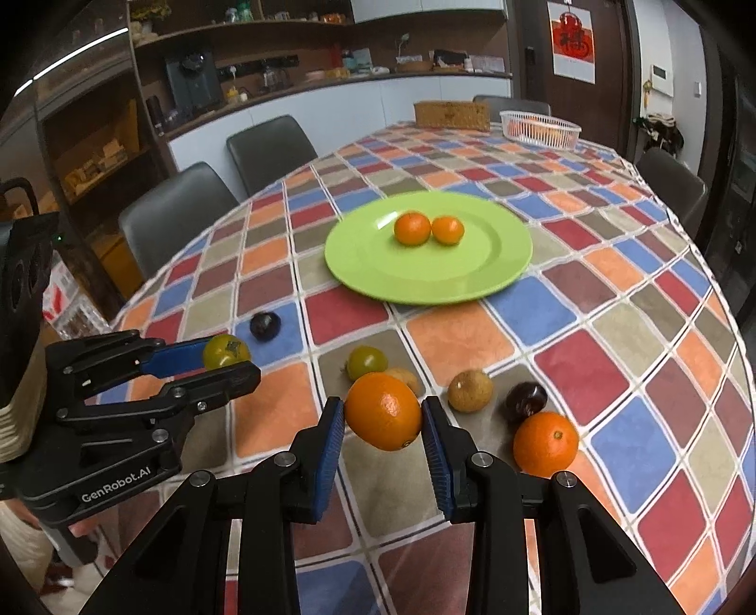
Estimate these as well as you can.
### Need the closer of the dark fruit near (266, 323) and the brown round fruit near (471, 389) to the camera.
The brown round fruit

### Width across the orange near (382, 408), please. Measure in inches.
1.3 in

